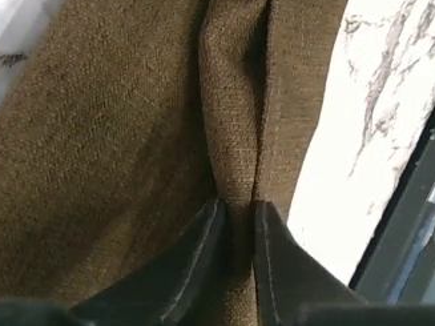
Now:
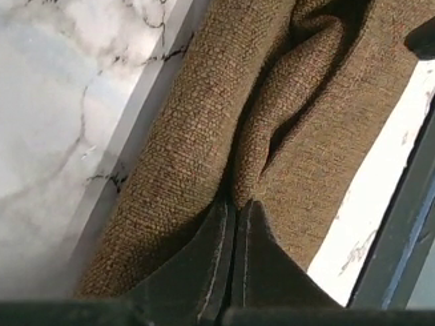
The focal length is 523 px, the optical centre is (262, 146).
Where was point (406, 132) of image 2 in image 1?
[372, 203]
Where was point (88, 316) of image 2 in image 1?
on the gripper
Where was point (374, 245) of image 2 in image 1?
hidden
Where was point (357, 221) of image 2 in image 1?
hidden
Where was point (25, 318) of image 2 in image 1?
on the gripper
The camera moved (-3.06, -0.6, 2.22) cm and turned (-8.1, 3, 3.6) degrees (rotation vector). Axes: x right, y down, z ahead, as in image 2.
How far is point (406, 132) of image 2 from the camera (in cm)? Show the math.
Same point in image 1: (372, 203)
Lens distortion: small
With the camera's turn undone = (372, 203) rotated by (8.1, -3, -3.6) degrees = (344, 123)
Shift in x = 344 − 406 = -62 px
Pixels from centre = 344 − 262 = 82 px
Depth = (focal length × move right − pixels from centre × move ahead) / shift = (523 × (-3.06) − 82 × 2.22) / (-62) = (-1600.38 − 182.04) / (-62) = -1782.42 / (-62) = 28.7 cm
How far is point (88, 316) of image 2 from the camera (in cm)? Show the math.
Same point in image 1: it moves with the camera, so can't triangulate
Depth by eye ≈ 3.4 cm
